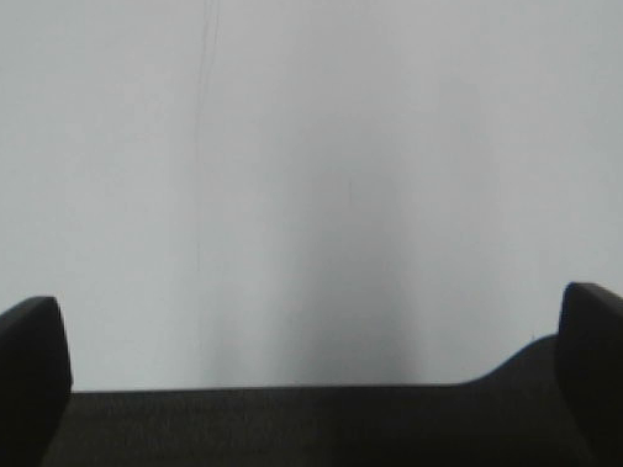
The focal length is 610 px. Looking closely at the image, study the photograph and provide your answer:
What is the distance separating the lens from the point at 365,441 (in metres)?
0.287

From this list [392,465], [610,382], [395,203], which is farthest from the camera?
[395,203]

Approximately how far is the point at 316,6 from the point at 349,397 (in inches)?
7.98

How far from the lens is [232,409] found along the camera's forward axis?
28.9cm

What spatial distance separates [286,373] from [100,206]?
12.4 centimetres

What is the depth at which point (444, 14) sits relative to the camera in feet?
1.066

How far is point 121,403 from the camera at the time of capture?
0.289 meters

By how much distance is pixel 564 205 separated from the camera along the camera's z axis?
314mm

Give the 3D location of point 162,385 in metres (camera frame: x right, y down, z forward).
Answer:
(-0.069, 0.070, 0.292)

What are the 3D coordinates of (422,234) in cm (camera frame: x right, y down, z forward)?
(5.6, 0.1, 30.9)

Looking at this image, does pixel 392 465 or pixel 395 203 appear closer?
pixel 392 465

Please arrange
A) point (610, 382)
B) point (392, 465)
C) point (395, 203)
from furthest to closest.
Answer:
point (395, 203), point (392, 465), point (610, 382)

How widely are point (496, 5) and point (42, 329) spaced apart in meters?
0.298

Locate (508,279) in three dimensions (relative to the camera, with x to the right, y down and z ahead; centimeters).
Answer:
(9.9, 2.3, 30.7)

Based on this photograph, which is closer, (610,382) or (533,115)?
(610,382)

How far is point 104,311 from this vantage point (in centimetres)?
29.9

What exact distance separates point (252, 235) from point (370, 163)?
0.235 ft

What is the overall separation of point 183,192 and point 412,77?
5.33 inches

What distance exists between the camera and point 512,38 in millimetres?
324

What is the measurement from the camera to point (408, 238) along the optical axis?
0.309 metres

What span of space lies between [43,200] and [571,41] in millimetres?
289

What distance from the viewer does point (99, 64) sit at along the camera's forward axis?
316 mm
